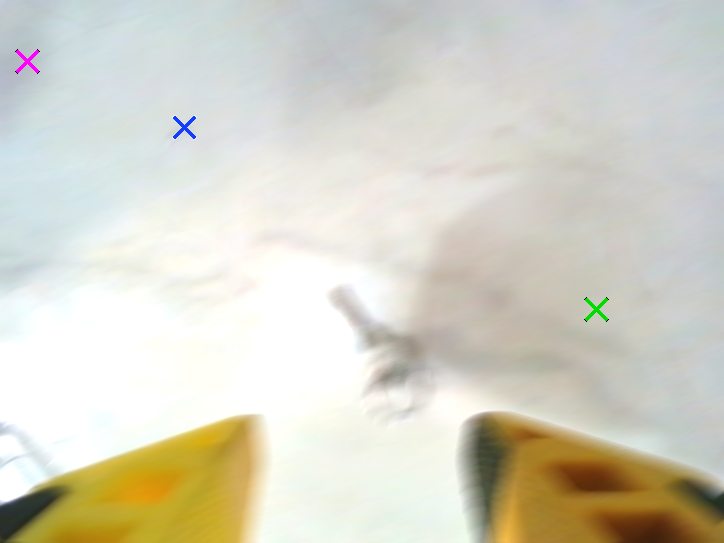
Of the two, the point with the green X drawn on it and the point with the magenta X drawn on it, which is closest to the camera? I'd say the point with the green X drawn on it.
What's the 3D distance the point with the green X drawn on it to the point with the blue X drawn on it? About 13.1 cm apart.
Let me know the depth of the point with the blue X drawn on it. Roughly 14.2 cm from the viewpoint.
